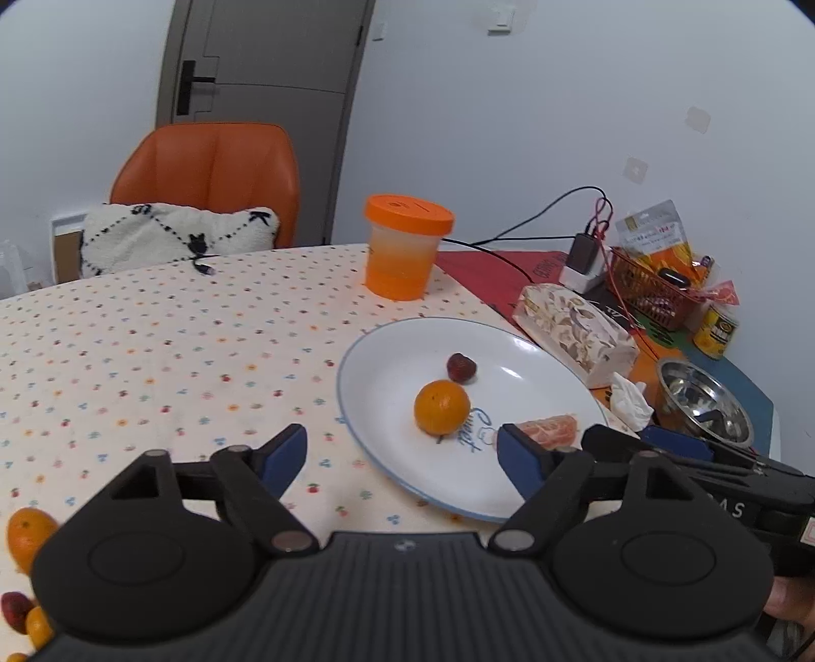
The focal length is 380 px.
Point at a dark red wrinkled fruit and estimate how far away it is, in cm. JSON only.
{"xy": [462, 368], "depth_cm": 30.7}
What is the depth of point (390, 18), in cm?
116.5
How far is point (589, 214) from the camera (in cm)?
79.1
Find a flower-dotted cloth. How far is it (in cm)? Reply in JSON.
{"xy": [171, 357], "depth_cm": 27.9}
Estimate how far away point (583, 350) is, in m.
0.353
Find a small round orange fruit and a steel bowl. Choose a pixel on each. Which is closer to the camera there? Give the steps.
Small round orange fruit: at (442, 403), depth ~ 25.6 cm
Steel bowl: at (717, 414), depth ~ 32.3 cm
Comparison: 25.6 < 32.3
Closer to the camera: small round orange fruit
